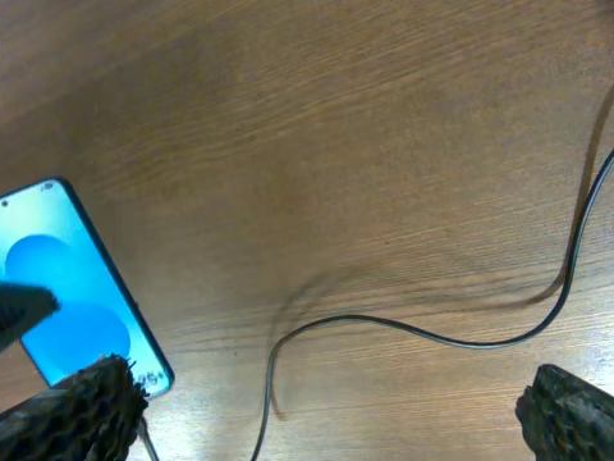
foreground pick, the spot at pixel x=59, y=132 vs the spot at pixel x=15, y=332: The spot at pixel x=15, y=332.
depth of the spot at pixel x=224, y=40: 13.2 inches.
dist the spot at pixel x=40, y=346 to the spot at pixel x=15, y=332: 1.0 inches.
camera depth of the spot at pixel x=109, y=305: 11.0 inches.
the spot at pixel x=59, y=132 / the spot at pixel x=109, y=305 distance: 8.7 inches.
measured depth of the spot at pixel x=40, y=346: 11.3 inches.
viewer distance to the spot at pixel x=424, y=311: 12.8 inches.
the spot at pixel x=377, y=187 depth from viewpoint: 12.5 inches.
